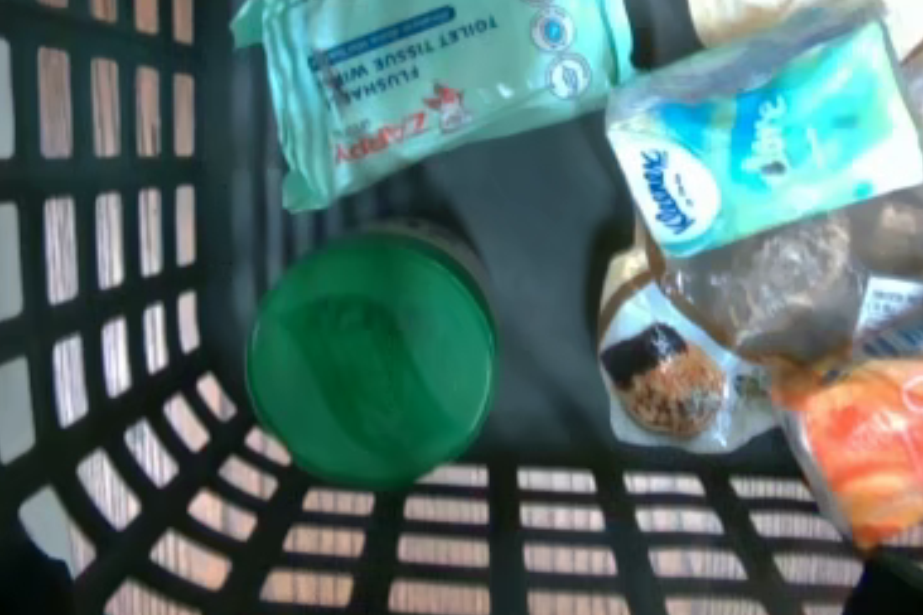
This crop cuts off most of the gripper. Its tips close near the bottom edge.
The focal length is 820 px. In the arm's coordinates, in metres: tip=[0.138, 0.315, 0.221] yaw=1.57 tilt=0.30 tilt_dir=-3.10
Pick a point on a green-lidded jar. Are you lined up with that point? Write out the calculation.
Green-lidded jar: pixel (374, 349)
Where the gripper would land: (455, 364)
Error right in the picture ~ -0.020 m
Error up in the picture ~ 0.004 m
Picture right, in the arm's axes = (cos(yaw), sin(yaw)) = (cos(1.57), sin(1.57)) = (0.001, 1.000)
Picture up, in the arm's axes = (-sin(yaw), cos(yaw)) = (-1.000, 0.001)
Move = error right * picture right + error up * picture up = -0.020 * (0.001, 1.000) + 0.004 * (-1.000, 0.001) = (-0.004, -0.020) m
Goal = tip + move = (0.138, 0.315) + (-0.004, -0.020) = (0.134, 0.295) m
Length of the move = sqrt((-0.004)**2 + (-0.020)**2) = 0.02040 m
Lined up (within 0.02 m)? 0.02040 >= 0.02, so no
